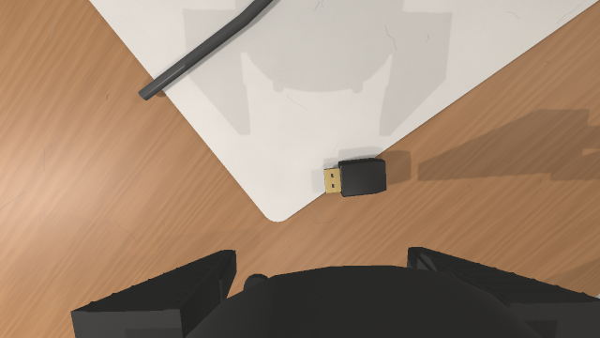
Measured from the camera, the plug at <356, 177> is 14 cm away.
Measured from the fingertips, the point at <37, 292> is 21 cm away.
Along the gripper's pointing direction, the point at <98, 85> lies ahead of the fingertips by 6 cm.
Measured at the fingertips, my distance to the point at <32, 242> is 20 cm.
To center the point at <98, 85> on the tool axis, the gripper moves 12 cm left and 7 cm up.
